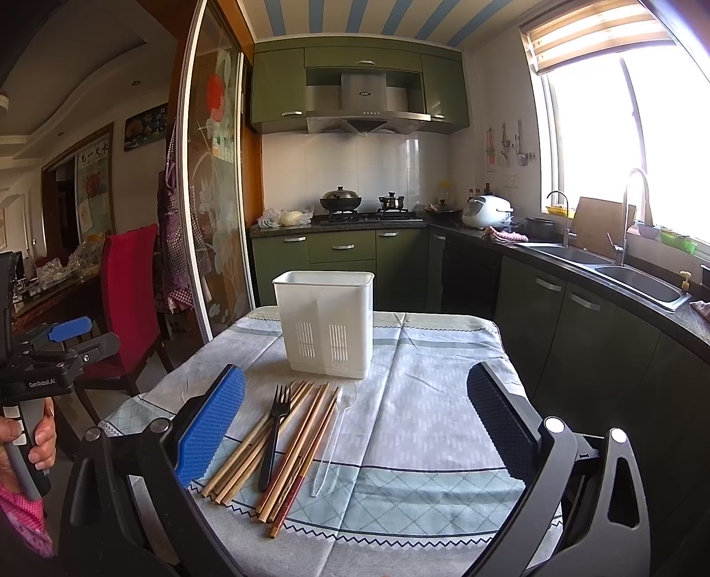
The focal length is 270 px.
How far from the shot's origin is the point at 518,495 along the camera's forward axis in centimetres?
18.7

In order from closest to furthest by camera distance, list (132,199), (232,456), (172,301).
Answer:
(232,456) < (172,301) < (132,199)

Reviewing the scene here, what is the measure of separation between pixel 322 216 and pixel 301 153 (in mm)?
608

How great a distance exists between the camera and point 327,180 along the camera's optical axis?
221.9cm

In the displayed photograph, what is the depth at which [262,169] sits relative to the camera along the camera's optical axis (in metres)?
2.13

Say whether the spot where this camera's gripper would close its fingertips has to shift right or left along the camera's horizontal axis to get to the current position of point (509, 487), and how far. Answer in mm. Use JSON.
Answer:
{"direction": "right", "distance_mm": 167}

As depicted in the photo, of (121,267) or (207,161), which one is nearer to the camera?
(121,267)

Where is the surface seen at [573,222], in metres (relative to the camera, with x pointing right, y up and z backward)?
(1.167, 0.373, -1.063)

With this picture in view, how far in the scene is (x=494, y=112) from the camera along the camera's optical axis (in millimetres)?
1548

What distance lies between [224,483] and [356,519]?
146mm

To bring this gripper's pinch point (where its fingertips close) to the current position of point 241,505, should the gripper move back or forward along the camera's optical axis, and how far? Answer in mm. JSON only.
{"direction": "forward", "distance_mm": 72}

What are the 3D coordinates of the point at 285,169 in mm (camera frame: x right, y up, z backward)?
(-578, 1066, -2152)

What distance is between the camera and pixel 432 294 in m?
1.98

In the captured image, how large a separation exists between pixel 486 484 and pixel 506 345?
40.53 inches

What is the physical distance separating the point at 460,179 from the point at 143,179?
3070 mm

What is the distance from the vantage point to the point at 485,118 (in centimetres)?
167.9

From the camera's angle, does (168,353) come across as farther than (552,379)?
Yes

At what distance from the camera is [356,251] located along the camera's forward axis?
1.92m

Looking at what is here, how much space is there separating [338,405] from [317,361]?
87 millimetres

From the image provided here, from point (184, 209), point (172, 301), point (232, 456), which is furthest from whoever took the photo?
point (172, 301)

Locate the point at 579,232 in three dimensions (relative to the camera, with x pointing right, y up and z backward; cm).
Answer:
(115.1, 30.6, -101.0)

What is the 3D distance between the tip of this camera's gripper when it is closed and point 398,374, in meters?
0.31

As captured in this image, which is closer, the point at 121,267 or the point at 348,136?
the point at 121,267

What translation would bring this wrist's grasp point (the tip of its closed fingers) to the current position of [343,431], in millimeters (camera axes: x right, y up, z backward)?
(-13, -139, -185)

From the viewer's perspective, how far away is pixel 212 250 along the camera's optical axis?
3.869 feet

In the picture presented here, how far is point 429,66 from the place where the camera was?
1.61m

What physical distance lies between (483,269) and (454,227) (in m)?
0.51
